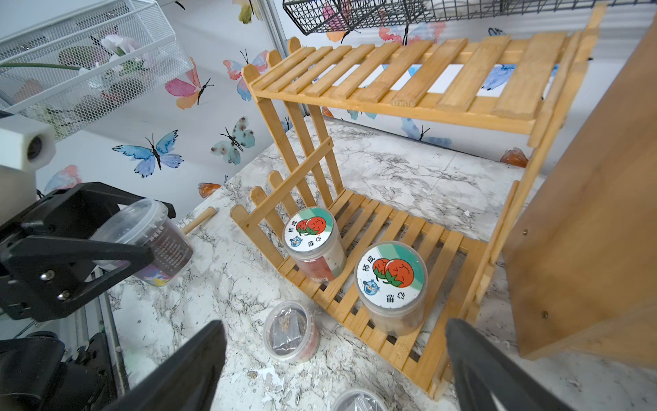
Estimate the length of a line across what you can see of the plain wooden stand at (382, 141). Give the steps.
Actual span ≈ 29.3 cm
Edges: (247, 82), (522, 203)
Span in pixels = sqrt((522 - 247)^2 + (203 - 82)^2) = 300 px
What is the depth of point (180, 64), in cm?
43.8
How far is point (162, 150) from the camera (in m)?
0.603
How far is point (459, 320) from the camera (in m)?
0.095
